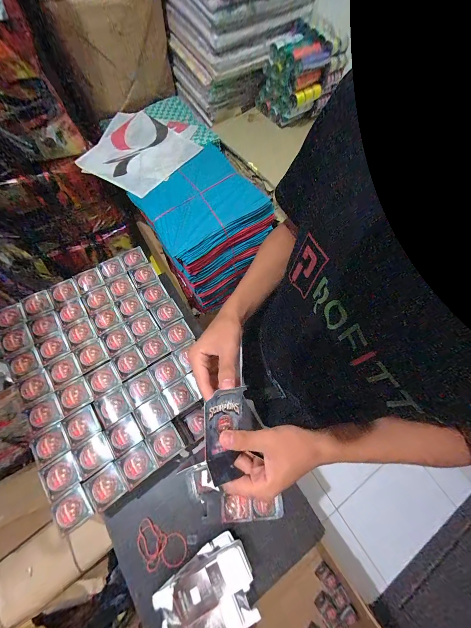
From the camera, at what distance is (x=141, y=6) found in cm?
76.4

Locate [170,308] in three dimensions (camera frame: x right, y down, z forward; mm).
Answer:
(-155, -13, 579)

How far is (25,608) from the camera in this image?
29.28 inches

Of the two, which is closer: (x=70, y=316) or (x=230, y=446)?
(x=230, y=446)

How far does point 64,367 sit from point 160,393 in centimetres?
21.1

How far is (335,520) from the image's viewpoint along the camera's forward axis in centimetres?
119.3

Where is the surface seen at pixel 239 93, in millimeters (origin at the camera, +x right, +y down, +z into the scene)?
(16, -843, 927)

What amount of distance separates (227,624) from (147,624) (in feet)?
0.525

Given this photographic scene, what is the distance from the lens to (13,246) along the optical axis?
3.517 feet

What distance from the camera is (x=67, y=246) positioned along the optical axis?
1175 mm

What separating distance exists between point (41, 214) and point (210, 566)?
1.306 meters

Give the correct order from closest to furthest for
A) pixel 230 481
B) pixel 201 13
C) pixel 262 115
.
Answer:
pixel 230 481, pixel 201 13, pixel 262 115

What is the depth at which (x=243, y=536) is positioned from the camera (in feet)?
1.759

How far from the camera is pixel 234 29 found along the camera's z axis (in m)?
0.767

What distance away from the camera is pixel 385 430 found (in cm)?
31.7

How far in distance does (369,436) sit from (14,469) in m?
1.207

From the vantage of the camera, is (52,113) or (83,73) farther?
(83,73)

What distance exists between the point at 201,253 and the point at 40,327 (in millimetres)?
455

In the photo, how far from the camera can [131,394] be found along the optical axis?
501 mm

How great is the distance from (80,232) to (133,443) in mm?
1081

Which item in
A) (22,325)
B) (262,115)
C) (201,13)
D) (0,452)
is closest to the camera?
(22,325)

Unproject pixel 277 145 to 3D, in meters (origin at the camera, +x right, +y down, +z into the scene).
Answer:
(0.186, -0.743, 1.071)

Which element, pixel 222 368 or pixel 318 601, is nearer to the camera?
pixel 222 368
